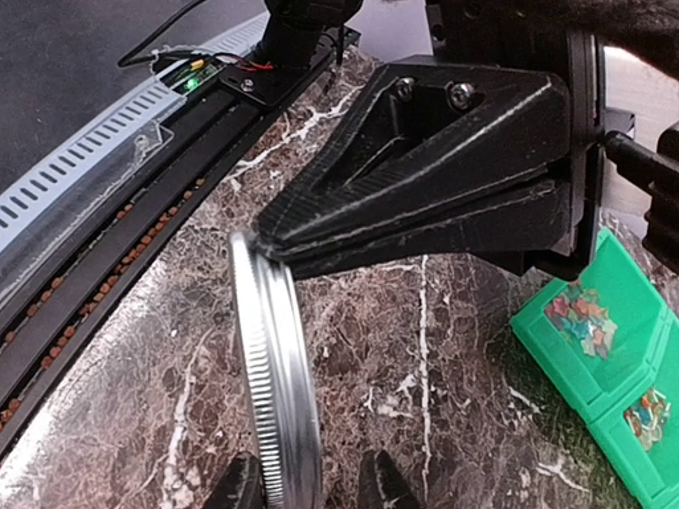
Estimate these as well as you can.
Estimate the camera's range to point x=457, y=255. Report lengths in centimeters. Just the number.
43.2
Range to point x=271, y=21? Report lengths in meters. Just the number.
0.446
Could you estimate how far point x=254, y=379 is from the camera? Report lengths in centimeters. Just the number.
8.5
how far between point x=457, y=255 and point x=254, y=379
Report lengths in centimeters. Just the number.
37.2
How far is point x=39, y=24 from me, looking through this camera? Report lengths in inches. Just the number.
15.0
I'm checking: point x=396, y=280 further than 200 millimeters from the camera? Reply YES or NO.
YES
